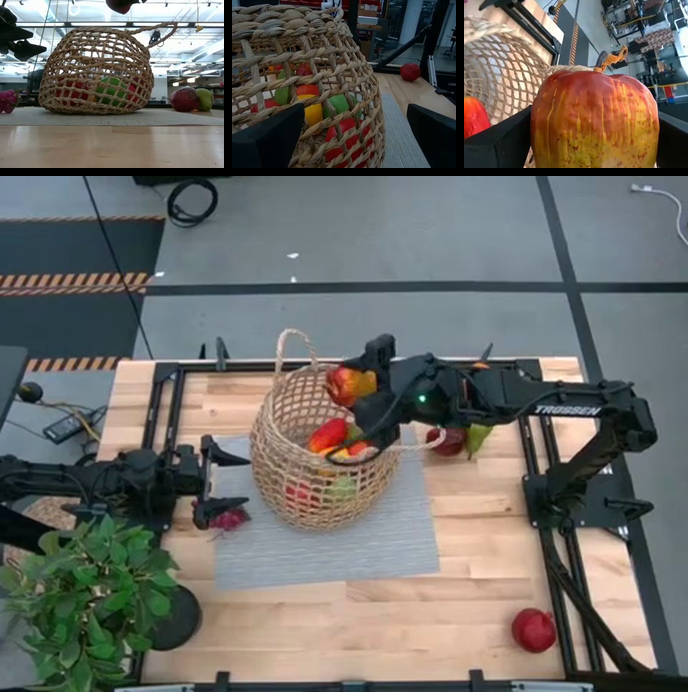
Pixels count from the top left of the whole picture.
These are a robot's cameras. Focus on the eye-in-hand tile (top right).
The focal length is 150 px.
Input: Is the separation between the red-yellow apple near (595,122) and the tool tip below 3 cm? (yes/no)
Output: No.
